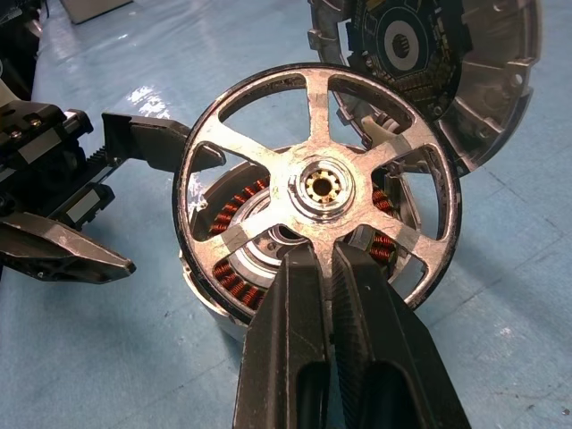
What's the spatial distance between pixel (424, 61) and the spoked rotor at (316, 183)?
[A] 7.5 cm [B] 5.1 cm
[B] 5.1 cm
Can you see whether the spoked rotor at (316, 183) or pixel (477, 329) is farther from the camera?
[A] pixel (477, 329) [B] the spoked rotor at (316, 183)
[A] pixel (477, 329)
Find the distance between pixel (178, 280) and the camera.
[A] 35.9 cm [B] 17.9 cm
[B] 17.9 cm
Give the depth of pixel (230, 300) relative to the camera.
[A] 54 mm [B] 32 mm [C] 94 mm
[C] 94 mm
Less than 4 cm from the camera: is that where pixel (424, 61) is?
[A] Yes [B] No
[B] No
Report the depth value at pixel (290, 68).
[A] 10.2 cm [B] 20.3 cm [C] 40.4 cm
[A] 10.2 cm
